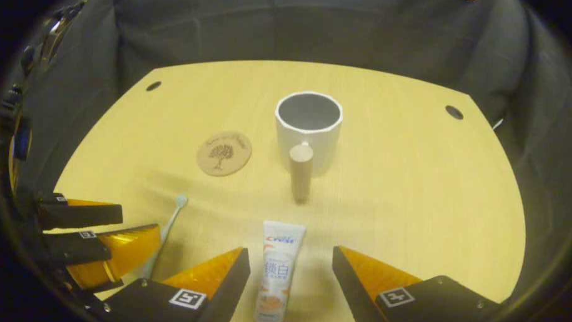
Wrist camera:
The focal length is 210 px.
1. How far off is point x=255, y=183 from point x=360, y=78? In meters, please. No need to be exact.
Approximately 0.39 m
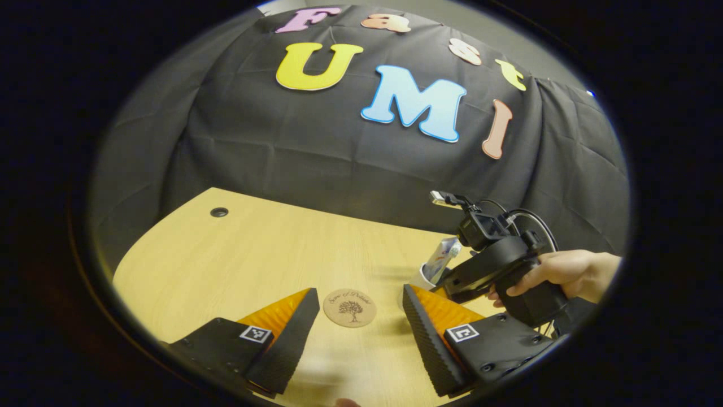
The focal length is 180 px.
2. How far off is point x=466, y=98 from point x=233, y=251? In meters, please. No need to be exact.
Approximately 1.06 m
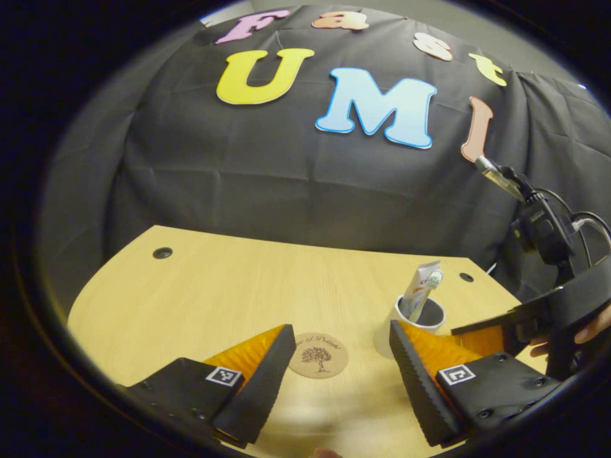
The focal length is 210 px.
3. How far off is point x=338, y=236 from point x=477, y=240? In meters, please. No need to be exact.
Approximately 0.69 m
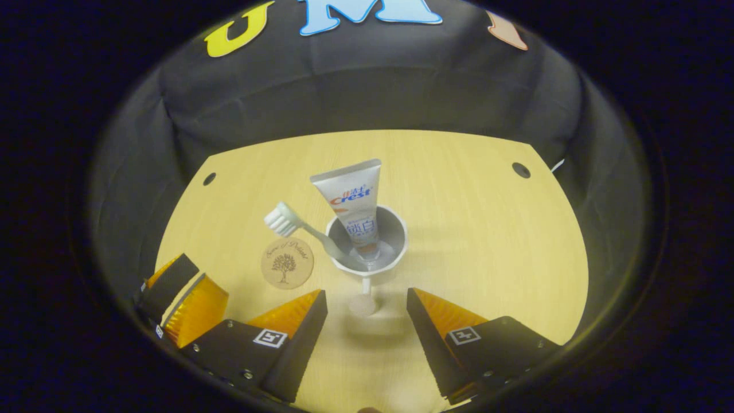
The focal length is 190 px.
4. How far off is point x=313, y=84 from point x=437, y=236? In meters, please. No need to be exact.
Approximately 0.50 m
